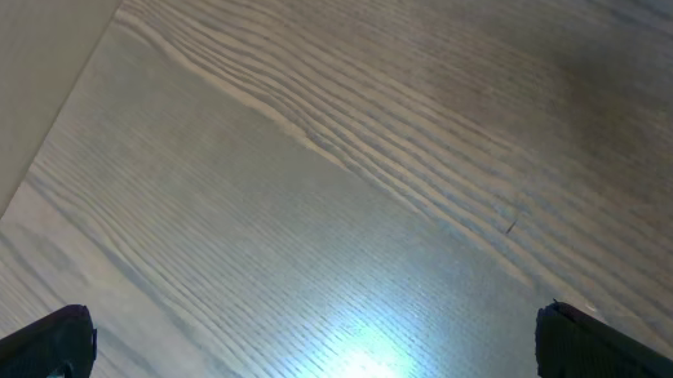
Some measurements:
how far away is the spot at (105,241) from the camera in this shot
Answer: 39.7 centimetres.
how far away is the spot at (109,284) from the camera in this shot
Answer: 39.1 centimetres.
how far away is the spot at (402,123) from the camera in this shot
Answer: 32.6 centimetres.
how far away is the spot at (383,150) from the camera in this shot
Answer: 32.9 centimetres.
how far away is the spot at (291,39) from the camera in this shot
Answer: 35.8 centimetres.
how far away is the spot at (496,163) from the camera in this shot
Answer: 30.5 centimetres.
